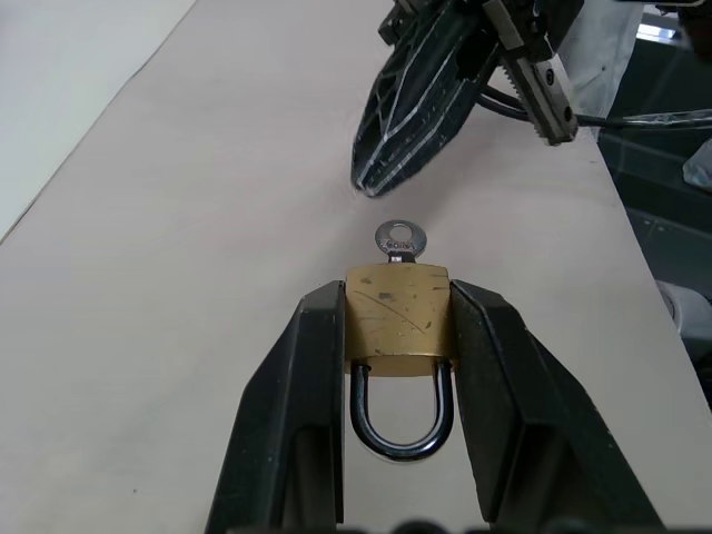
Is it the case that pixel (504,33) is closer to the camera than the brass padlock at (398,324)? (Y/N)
N
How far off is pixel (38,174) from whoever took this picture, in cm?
Approximately 29.1 centimetres
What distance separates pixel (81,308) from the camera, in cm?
Approximately 22.9 centimetres
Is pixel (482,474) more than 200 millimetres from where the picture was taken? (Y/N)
N
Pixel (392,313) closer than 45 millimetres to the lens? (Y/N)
N
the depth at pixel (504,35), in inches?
Approximately 5.7 inches
